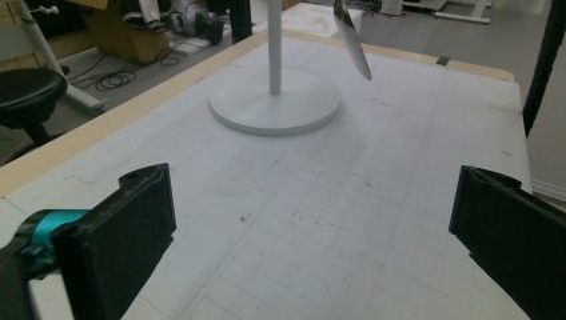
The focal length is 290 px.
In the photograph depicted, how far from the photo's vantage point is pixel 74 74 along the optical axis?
6.395 ft

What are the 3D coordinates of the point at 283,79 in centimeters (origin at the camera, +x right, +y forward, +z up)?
(0.1, 50.3, 14.0)

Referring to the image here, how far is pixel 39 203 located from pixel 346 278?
32.6 cm

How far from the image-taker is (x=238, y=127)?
40.4 centimetres

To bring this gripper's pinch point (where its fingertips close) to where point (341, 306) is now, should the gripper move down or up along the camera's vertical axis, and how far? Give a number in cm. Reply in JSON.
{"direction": "down", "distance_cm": 10.9}

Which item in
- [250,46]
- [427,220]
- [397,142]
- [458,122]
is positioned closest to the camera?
[427,220]

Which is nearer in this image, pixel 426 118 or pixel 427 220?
pixel 427 220

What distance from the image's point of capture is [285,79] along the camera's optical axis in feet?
1.65

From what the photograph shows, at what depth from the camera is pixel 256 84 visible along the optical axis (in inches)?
19.24

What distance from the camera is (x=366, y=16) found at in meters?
2.92

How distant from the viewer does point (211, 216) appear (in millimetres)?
297

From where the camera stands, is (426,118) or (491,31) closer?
(426,118)

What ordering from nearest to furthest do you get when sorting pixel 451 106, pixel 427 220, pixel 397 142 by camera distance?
pixel 427 220
pixel 397 142
pixel 451 106

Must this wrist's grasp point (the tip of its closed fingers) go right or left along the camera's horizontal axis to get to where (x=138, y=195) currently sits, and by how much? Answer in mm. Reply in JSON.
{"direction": "left", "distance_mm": 45}

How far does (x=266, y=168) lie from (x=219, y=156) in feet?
0.21

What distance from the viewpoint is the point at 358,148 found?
379mm

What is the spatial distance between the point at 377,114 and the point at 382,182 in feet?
0.48

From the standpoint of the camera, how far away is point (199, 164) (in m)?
0.35

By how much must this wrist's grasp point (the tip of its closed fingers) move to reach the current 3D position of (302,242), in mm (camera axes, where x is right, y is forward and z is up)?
(9, 161, -70)

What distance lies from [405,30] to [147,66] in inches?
87.04

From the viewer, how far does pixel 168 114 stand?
0.44 meters

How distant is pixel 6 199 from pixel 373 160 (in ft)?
1.38

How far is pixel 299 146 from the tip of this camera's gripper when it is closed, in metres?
0.27

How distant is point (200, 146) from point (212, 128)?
0.132 feet

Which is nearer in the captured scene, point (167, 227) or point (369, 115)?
point (167, 227)

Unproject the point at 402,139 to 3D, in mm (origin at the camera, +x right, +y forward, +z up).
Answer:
(163, 394, 28)

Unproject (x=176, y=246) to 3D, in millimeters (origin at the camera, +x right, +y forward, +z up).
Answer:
(-99, 270, -80)
